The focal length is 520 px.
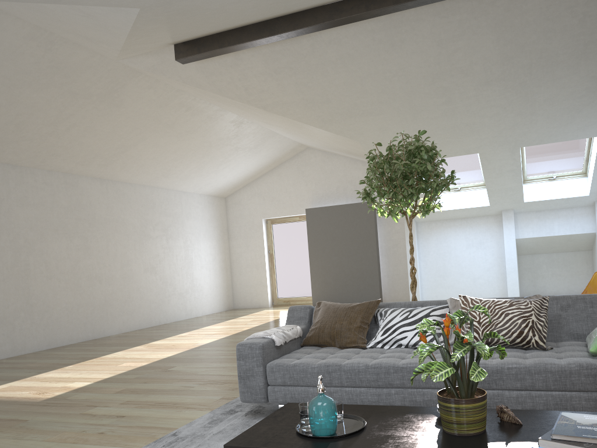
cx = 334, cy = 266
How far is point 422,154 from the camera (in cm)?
386

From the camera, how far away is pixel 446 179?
393cm

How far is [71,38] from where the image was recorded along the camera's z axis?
5.60 metres

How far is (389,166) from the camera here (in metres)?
4.10

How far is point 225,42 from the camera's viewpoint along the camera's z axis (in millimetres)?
5756

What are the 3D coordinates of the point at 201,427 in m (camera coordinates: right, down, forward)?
(-0.87, 1.05, 3.39)

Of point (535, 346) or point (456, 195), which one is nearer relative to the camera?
point (535, 346)

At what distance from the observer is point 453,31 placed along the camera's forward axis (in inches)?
222

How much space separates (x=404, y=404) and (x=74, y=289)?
7160 millimetres

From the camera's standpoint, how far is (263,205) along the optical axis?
1251cm

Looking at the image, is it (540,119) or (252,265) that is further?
(252,265)

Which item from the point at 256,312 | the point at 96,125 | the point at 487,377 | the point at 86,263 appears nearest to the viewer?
the point at 487,377

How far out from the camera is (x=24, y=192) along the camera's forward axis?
7.70 metres

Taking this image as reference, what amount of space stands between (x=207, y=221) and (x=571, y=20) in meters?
8.74

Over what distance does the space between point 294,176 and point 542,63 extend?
7.04 metres

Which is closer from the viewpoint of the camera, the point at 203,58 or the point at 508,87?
the point at 203,58

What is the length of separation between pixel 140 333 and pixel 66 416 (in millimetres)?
5331

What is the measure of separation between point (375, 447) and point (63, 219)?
7.96 metres

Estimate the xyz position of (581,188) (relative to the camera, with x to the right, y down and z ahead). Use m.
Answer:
(4.27, -1.36, 8.94)

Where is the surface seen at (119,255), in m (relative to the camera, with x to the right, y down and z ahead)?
(-3.90, -0.20, 9.42)

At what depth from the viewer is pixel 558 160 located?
8.61 meters

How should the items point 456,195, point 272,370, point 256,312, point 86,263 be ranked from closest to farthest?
point 272,370
point 86,263
point 456,195
point 256,312

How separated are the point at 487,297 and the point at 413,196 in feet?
21.4
